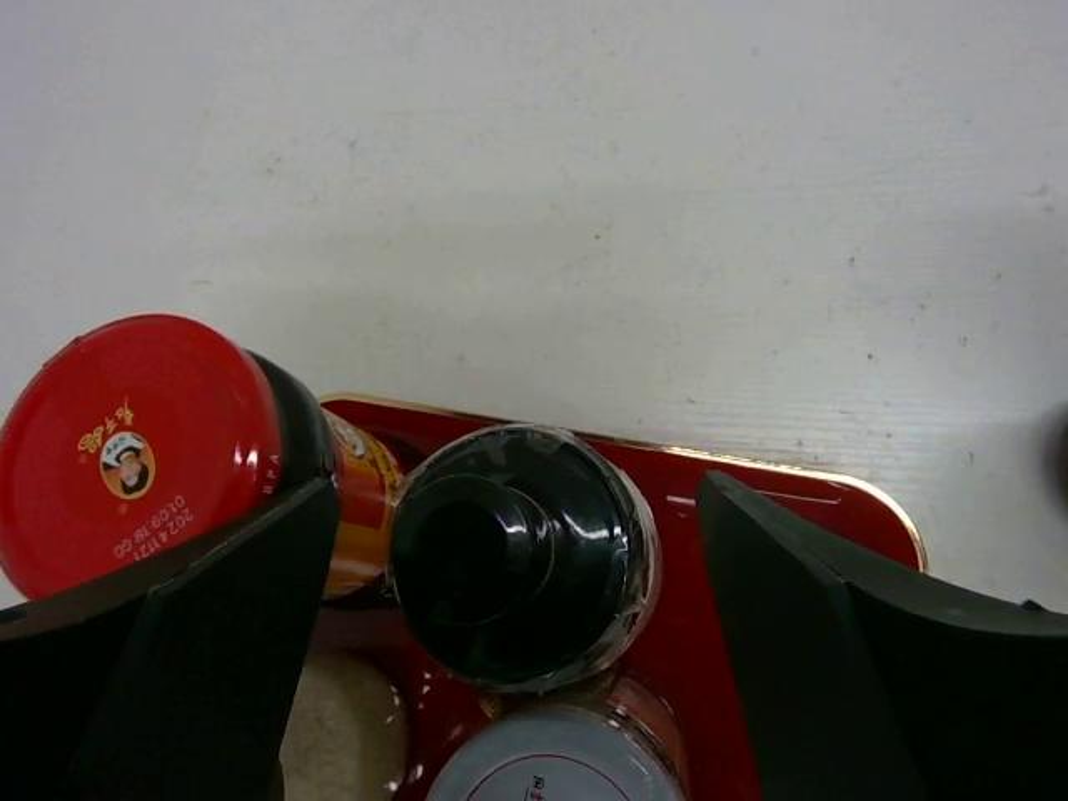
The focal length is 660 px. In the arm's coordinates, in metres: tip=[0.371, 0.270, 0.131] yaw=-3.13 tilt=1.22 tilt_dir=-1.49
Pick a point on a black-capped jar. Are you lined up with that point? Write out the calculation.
Black-capped jar: pixel (518, 551)
Going straight down, the gripper lands at: (514, 491)
Gap right in the image ≈ 0.004 m
Gap up in the image ≈ -0.014 m
Image right, in the arm's axes = (cos(yaw), sin(yaw)) = (cos(-3.13), sin(-3.13)) = (-1.000, -0.012)
Image up, in the arm's axes = (-sin(yaw), cos(yaw)) = (0.012, -1.000)
Move = gap right × image right + gap up × image up = 0.004 × (-1.000, -0.012) + (-0.014) × (0.012, -1.000) = (-0.004, 0.014) m
Goal = tip + move = (0.371, 0.270) + (-0.004, 0.014) = (0.367, 0.284) m
Length of the move = √((-0.004)² + 0.014²) = 0.015 m
Lined up (within 0.02 m)? 0.015 < 0.02, so yes
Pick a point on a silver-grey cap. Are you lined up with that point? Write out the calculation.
Silver-grey cap: pixel (551, 776)
Going straight down, the gripper lands at: (514, 491)
Gap right in the image ≈ 0.005 m
Gap up in the image ≈ -0.060 m
Image right, in the arm's axes = (cos(yaw), sin(yaw)) = (cos(-3.13), sin(-3.13)) = (-1.000, -0.012)
Image up, in the arm's axes = (-sin(yaw), cos(yaw)) = (0.012, -1.000)
Move = gap right × image right + gap up × image up = 0.005 × (-1.000, -0.012) + (-0.060) × (0.012, -1.000) = (-0.006, 0.060) m
Goal = tip + move = (0.371, 0.270) + (-0.006, 0.060) = (0.365, 0.330) m
Length of the move = √((-0.006)² + 0.060²) = 0.060 m
Lined up (within 0.02 m)? 0.060 ≥ 0.02, so no
